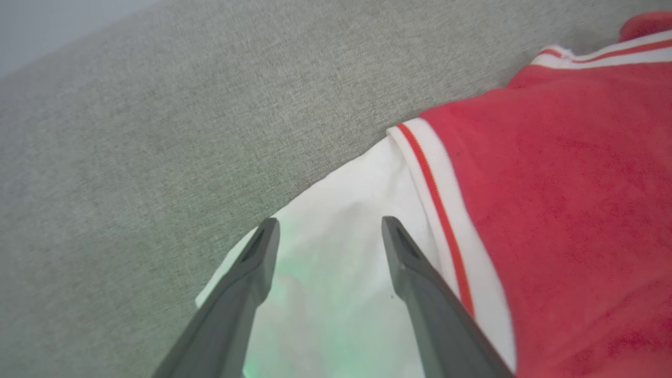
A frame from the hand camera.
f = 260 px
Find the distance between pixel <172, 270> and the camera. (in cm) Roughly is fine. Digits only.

13

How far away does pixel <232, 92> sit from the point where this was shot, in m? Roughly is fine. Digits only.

0.14

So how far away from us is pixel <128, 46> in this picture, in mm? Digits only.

155

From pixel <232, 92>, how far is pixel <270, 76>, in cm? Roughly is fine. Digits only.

2

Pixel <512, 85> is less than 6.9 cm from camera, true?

no

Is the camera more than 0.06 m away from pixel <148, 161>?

yes

